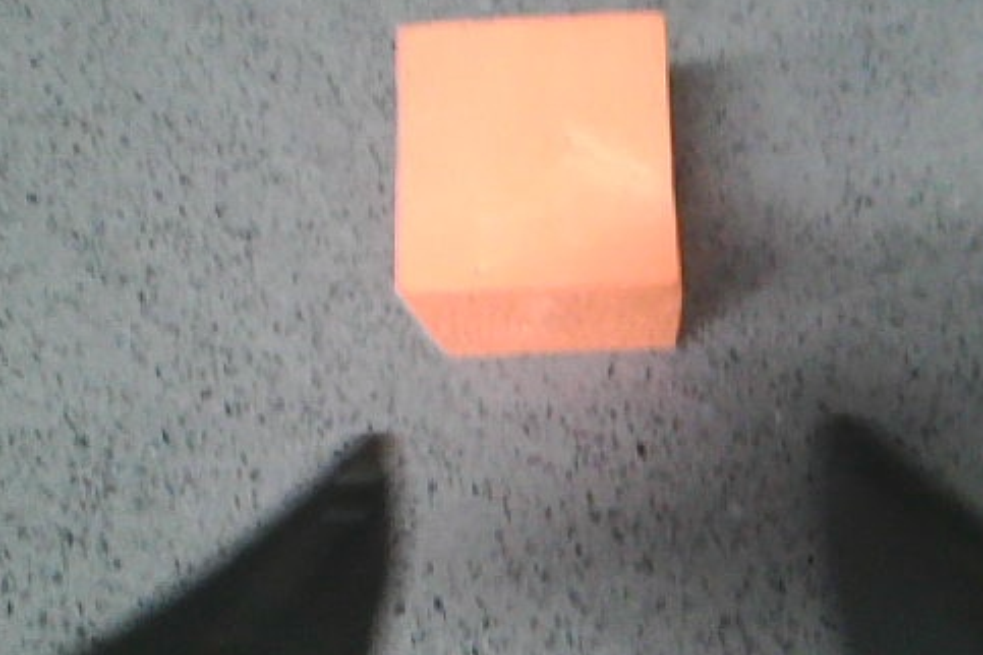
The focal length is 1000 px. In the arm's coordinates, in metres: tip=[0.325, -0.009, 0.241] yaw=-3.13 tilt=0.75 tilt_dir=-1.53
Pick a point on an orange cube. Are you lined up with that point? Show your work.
Orange cube: pixel (536, 224)
Spot straight below the gripper: (647, 575)
Offset right in the picture ≈ -0.020 m
Offset up in the picture ≈ 0.064 m
Picture right, in the arm's axes = (cos(yaw), sin(yaw)) = (cos(-3.13), sin(-3.13)) = (-1.000, -0.012)
Picture up, in the arm's axes = (-sin(yaw), cos(yaw)) = (0.012, -1.000)
Move = offset right * picture right + offset up * picture up = -0.020 * (-1.000, -0.012) + 0.064 * (0.012, -1.000) = (0.021, -0.064) m
Target = tip + move = (0.325, -0.009) + (0.021, -0.064) = (0.346, -0.073) m
Length of the move = sqrt(0.021^2 + (-0.064)^2) = 0.067 m
Lined up (within 0.02 m)? 0.067 >= 0.02, so no
